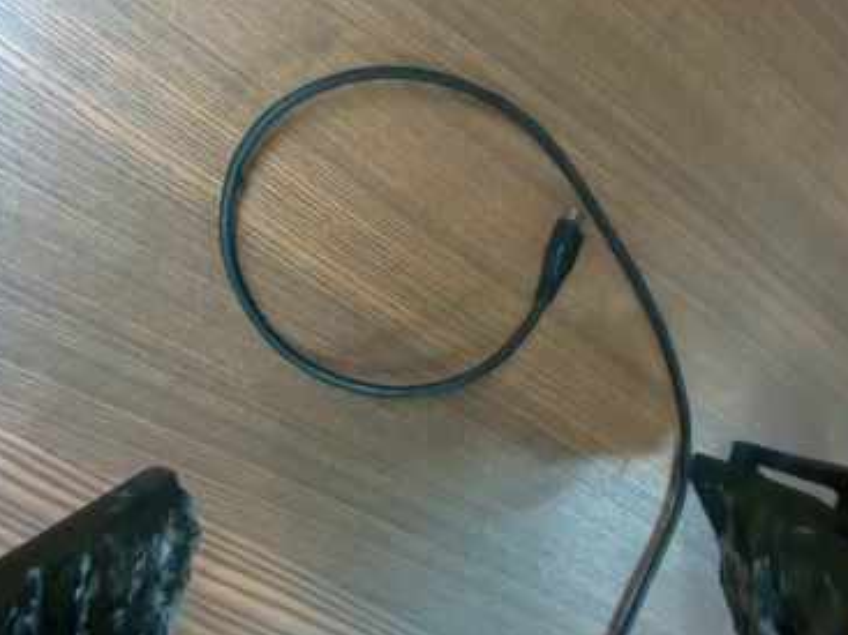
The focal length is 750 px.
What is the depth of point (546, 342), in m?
0.402
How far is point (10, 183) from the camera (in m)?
0.302
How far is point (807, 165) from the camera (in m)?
0.459
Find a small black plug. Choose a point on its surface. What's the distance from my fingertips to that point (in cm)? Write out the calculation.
Where the fingertips would meet: at (458, 514), depth ≈ 9.5 cm
Small black plug: at (564, 245), depth ≈ 39.6 cm
Ahead = object depth - fingertip depth = 39.6 - 9.5 = 30.1 cm
Right of the fingertips ≈ 5.3 cm
Down from the fingertips ≈ -3.5 cm
Straight-line distance = sqrt(ahead^2 + right^2 + down^2) = sqrt(30.1^2 + 5.3^2 + (-3.5)^2) = 30.8 cm
